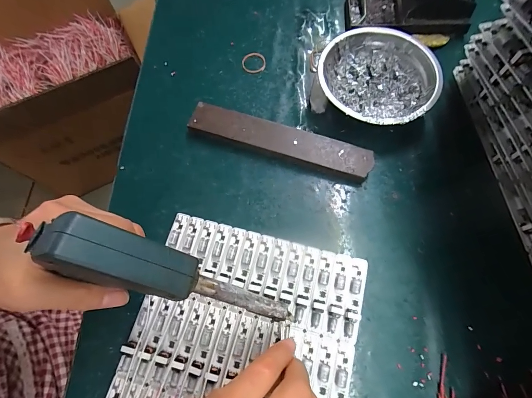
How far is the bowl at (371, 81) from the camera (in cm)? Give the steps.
Opposite edges: (317, 75), (443, 76)
True size ≈ 13.9 cm
Size in pixels = √((443 - 317)² + (76 - 75)²) = 126 px
Focal length ≈ 290 px
Distance from the camera = focal length · true size / size in pixels = 290 · 13.9 / 126 = 32.0 cm
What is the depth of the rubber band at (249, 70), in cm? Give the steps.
Opposite edges: (241, 63), (266, 63)
True size ≈ 3.2 cm
Size in pixels = 266 - 241 = 25 px
Distance from the camera = focal length · true size / size in pixels = 290 · 3.2 / 25 = 37.1 cm
